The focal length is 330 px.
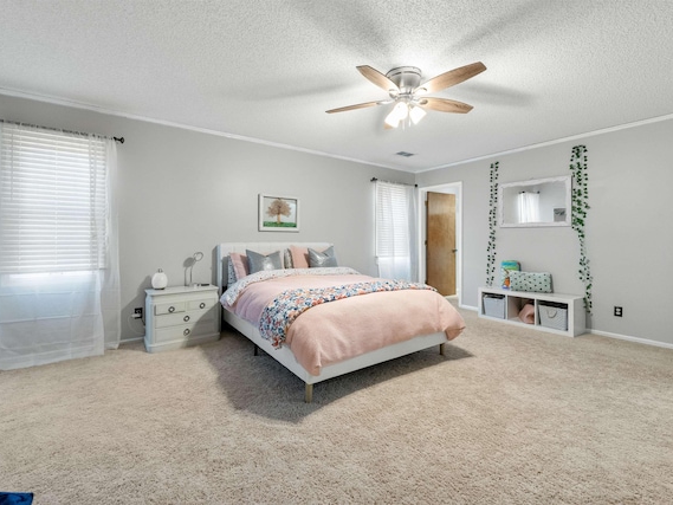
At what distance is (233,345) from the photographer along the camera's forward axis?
3526 mm

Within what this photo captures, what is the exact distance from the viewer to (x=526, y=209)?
4654 mm

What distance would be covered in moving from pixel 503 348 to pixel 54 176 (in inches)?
185

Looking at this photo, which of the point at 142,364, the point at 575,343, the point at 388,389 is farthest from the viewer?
the point at 575,343

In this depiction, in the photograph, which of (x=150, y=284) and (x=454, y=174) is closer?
(x=150, y=284)

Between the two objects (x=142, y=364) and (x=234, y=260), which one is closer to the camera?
(x=142, y=364)

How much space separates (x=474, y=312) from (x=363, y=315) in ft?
10.7

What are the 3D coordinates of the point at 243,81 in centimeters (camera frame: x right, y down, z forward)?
(-79, -144, 276)

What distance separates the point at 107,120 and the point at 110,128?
3.3 inches

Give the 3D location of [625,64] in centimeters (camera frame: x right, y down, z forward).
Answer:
(215, -140, 247)

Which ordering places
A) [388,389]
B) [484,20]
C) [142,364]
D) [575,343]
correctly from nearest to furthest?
[484,20]
[388,389]
[142,364]
[575,343]

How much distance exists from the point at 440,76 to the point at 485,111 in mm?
1474

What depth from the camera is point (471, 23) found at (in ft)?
6.61

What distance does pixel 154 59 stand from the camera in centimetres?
245

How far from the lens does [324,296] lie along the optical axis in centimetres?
260

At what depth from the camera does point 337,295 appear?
2.65 m

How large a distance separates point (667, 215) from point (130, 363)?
557 centimetres

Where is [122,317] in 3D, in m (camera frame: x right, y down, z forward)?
(-2.30, 0.70, 3.52)

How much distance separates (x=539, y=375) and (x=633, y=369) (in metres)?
0.89

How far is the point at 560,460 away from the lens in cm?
170

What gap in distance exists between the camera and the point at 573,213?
4187 mm

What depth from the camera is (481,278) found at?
5.25 m

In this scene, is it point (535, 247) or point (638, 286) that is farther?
point (535, 247)
